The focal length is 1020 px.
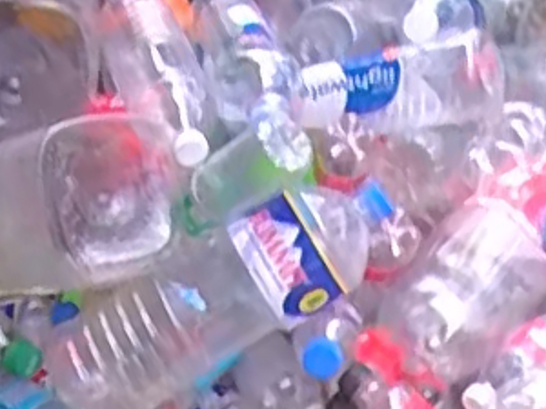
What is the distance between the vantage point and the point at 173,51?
3.044 feet

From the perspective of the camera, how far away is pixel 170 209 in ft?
2.710

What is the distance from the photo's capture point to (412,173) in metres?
0.931

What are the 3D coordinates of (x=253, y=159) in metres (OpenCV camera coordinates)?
(-0.016, -0.038, 0.860)

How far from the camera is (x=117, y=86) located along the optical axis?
102.2 centimetres

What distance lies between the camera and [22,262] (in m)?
0.931

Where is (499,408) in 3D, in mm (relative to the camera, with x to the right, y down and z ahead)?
(169, 152, 776)

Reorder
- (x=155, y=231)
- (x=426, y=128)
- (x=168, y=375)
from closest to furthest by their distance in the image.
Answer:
1. (x=155, y=231)
2. (x=168, y=375)
3. (x=426, y=128)

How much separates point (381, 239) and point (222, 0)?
308 millimetres

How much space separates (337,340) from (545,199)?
0.235 m

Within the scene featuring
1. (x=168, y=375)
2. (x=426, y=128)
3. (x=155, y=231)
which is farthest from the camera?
(x=426, y=128)

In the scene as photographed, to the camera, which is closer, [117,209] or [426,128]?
[117,209]

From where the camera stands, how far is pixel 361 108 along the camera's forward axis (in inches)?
37.34

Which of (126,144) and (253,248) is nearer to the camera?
(253,248)

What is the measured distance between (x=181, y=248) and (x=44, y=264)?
0.162 meters

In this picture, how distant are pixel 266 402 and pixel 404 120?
0.317 m

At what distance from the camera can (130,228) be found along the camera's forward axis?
2.642ft

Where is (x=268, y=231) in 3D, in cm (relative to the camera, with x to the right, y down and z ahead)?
(-0.4, 2.2, 81.6)

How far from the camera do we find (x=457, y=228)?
933 millimetres

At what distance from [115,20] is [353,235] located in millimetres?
363

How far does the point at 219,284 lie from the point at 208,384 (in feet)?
0.309

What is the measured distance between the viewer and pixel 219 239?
863 mm
